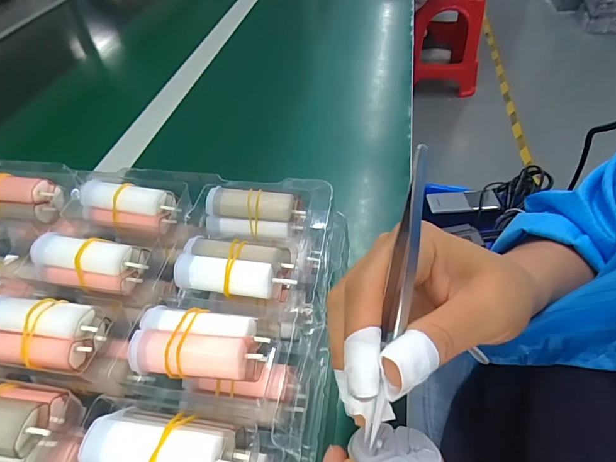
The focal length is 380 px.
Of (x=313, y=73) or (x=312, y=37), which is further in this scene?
(x=313, y=73)

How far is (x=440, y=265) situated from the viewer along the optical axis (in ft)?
0.563

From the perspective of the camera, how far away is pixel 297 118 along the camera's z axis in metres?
1.323

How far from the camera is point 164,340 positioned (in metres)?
0.199

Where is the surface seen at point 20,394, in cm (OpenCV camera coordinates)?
(-14.8, 8.4, 19.8)

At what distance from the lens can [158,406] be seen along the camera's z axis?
22.8 cm

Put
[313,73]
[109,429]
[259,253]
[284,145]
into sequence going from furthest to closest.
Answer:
[284,145] → [313,73] → [259,253] → [109,429]

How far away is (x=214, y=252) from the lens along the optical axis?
236mm

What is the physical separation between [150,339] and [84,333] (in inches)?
1.80

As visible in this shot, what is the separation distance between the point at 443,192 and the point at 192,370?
0.605 meters

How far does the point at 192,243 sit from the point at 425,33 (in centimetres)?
202.3

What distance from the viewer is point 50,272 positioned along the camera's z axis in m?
0.248

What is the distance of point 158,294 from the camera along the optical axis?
267 millimetres

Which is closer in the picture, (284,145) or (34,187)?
(34,187)

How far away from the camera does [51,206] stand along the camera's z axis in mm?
297

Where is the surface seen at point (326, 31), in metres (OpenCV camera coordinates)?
(0.052, -0.536, 1.012)

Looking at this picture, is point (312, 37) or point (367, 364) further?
point (312, 37)

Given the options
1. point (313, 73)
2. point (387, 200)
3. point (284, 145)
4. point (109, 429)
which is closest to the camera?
point (109, 429)

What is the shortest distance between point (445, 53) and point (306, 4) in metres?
1.660

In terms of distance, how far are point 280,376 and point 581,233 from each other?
0.738 ft

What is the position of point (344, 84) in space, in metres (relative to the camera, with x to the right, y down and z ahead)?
(0.121, -0.483, 1.233)

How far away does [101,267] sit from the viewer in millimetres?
241

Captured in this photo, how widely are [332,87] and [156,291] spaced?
1.108 m
